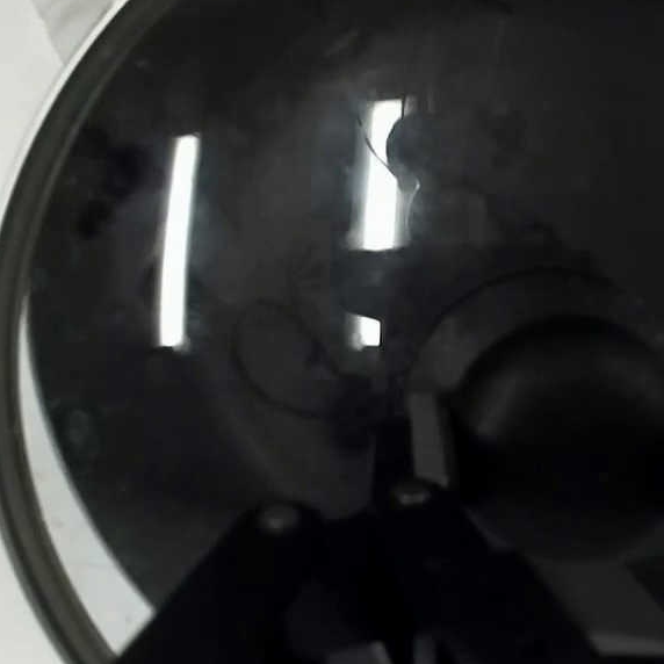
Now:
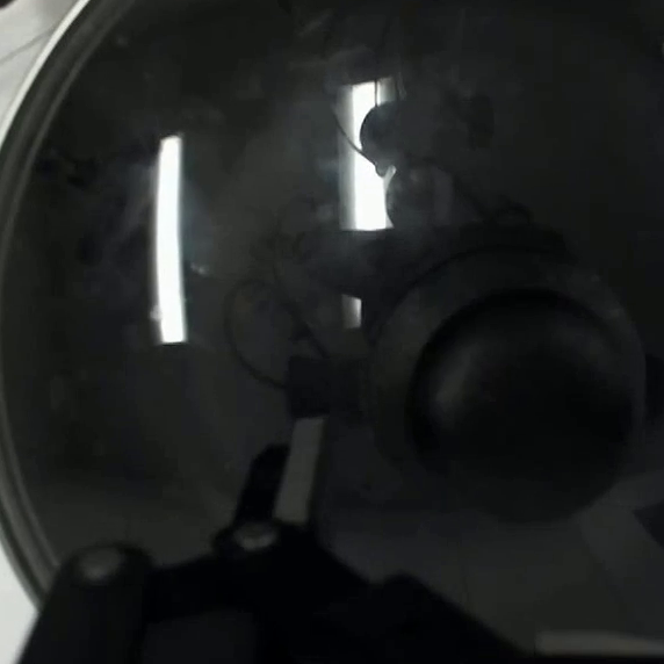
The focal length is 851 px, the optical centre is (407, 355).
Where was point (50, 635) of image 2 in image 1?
on the gripper
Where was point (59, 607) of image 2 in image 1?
on the gripper
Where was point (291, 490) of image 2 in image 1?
on the gripper
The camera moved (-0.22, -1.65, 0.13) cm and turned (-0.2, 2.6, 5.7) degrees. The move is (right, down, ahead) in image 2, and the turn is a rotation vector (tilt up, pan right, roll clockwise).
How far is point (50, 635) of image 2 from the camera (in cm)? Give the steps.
In image 1: it moves with the camera, so can't triangulate
Depth by eye ~ 9.4 cm
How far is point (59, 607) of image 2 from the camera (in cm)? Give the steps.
In image 1: it moves with the camera, so can't triangulate
Depth by eye ~ 9.9 cm
